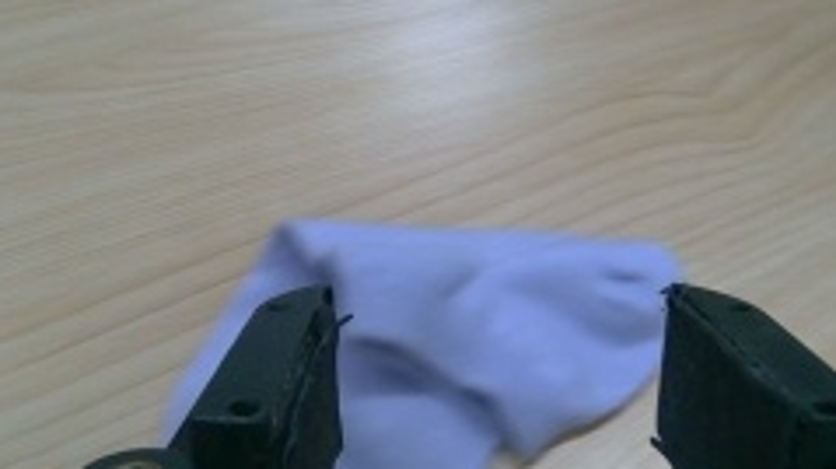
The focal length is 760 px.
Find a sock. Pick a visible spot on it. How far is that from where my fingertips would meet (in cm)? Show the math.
Where the fingertips would meet: at (488, 351), depth ≈ 11.4 cm
Sock: at (501, 330), depth ≈ 19.8 cm
Forward = object depth - fingertip depth = 19.8 - 11.4 = 8.4 cm
Right of the fingertips ≈ 1.1 cm
Down from the fingertips ≈ 0.0 cm
Total distance = √(forward² + right² + down²) = √(8.4² + 1.1² + 0.0²) = 8.5 cm
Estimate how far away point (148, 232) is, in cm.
22.6
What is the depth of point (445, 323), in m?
0.191
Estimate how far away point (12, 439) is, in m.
0.186
